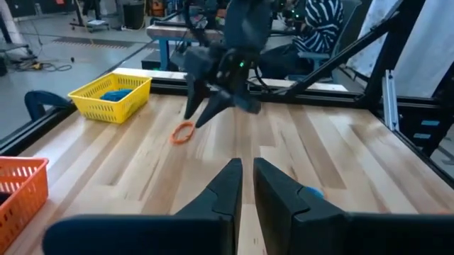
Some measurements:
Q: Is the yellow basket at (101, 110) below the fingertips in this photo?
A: No.
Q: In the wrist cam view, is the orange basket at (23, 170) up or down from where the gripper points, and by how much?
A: From the hand camera's perspective, the orange basket at (23, 170) is offset from the gripper centerline by 9 cm down.
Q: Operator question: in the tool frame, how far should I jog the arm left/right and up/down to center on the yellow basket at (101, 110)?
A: To center the yellow basket at (101, 110) on the tool axis, the gripper moves 27 cm left and 6 cm down.
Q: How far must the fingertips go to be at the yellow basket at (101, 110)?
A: The straight-line distance between the gripper tips and the yellow basket at (101, 110) is 44 cm.
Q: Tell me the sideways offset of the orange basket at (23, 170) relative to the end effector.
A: The arm's lateral step to align the jaws with the orange basket at (23, 170) is 28 cm left.
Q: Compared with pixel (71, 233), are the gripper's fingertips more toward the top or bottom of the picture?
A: The gripper's fingertips are nearer the top of the picture than pixel (71, 233).
